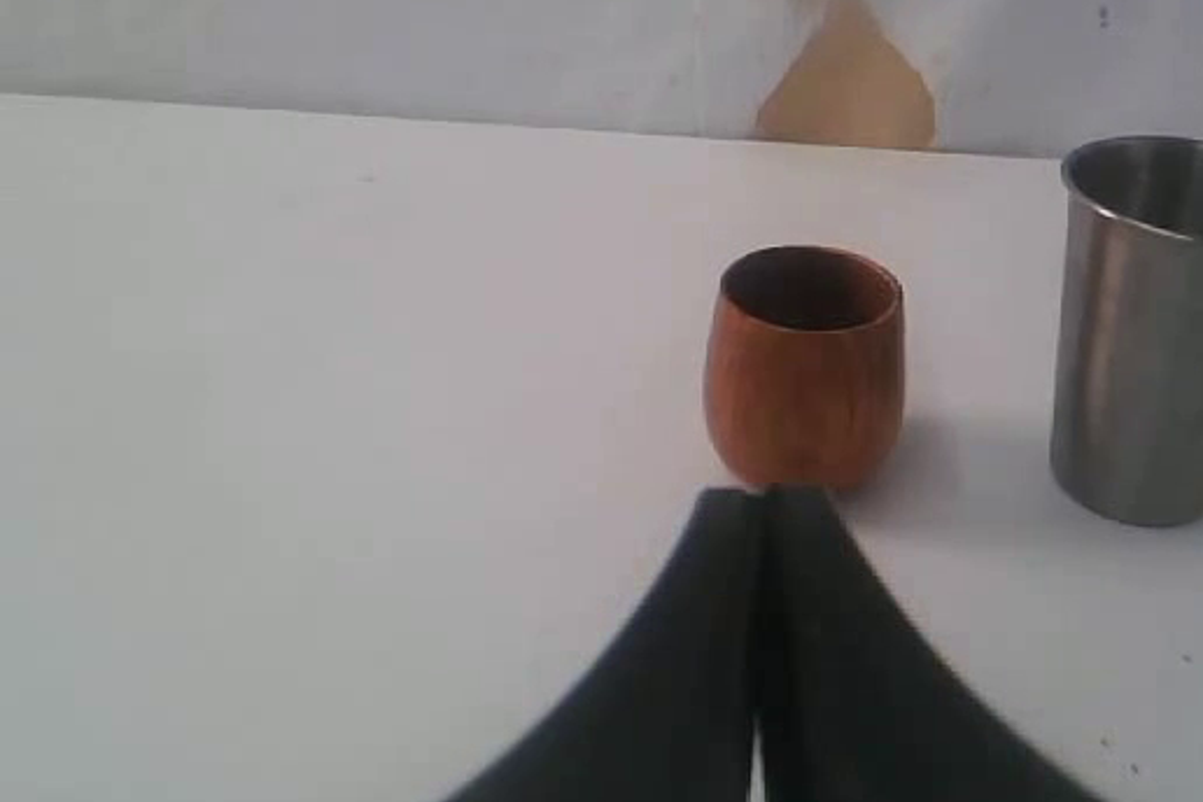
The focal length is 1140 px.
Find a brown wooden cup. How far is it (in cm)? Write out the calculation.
Position in the image: (805, 367)
Opposite edges: (705, 368), (903, 368)
Size in pixels = 903 - 705 = 198 px
Real size ≈ 6.9 cm
Distance = focal length · real size / size in pixels = 1140 · 6.9 / 198 = 39.7 cm
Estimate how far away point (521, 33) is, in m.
0.700
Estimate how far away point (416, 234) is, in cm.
59.0
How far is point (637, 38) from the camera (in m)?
0.695
